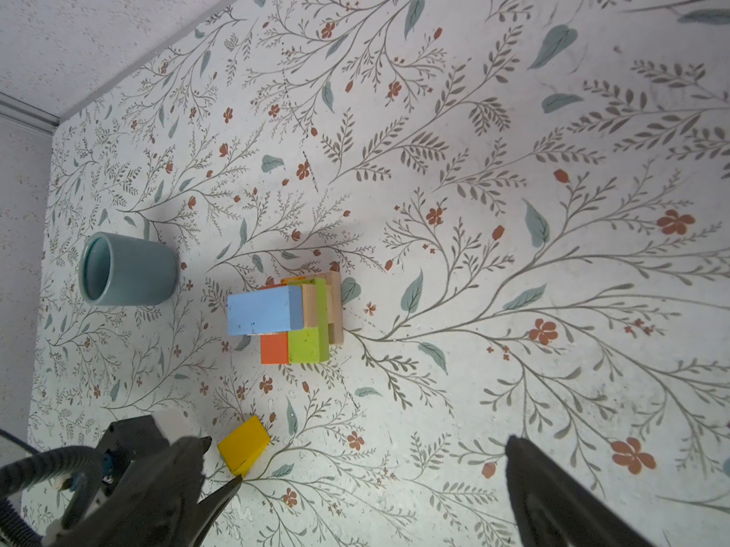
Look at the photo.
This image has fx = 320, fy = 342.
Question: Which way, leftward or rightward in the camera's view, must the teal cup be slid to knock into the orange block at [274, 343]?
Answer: rightward

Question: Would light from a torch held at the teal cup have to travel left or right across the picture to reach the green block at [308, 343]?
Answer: right

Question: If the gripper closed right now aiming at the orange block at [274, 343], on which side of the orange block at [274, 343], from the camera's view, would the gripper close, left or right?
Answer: right

